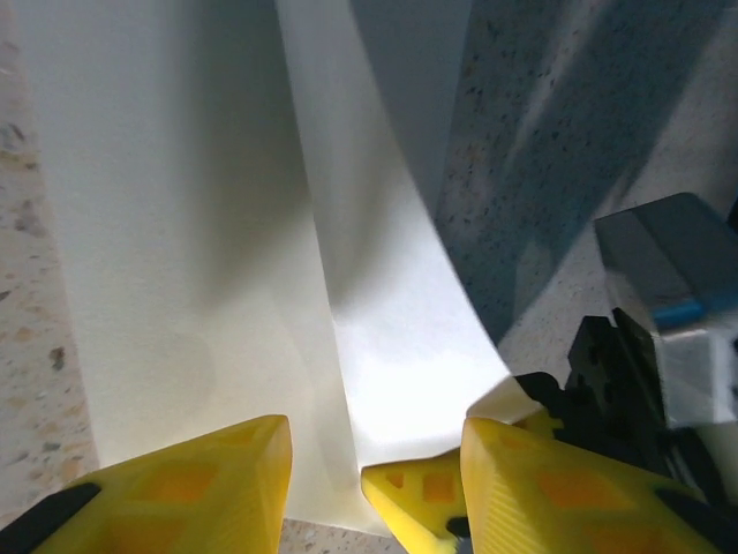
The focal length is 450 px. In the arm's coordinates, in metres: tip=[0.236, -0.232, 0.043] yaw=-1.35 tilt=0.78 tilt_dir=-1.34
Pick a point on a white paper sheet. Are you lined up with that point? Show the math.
White paper sheet: pixel (173, 152)
Going straight down, the gripper lands at: (284, 369)
Gap right in the image: about -0.017 m
Gap up in the image: about 0.057 m
Image right, in the arm's axes = (cos(yaw), sin(yaw)) = (cos(-1.35), sin(-1.35)) = (0.219, -0.976)
Image up, in the arm's axes = (-sin(yaw), cos(yaw)) = (0.976, 0.219)
Move = gap right * image right + gap up * image up = -0.017 * (0.219, -0.976) + 0.057 * (0.976, 0.219) = (0.052, 0.029) m
New position = tip + move = (0.236, -0.232) + (0.052, 0.029) = (0.288, -0.203) m
Distance to move = sqrt(0.052^2 + 0.029^2) = 0.060 m
Lined up (within 0.02 m)? 0.060 >= 0.02, so no
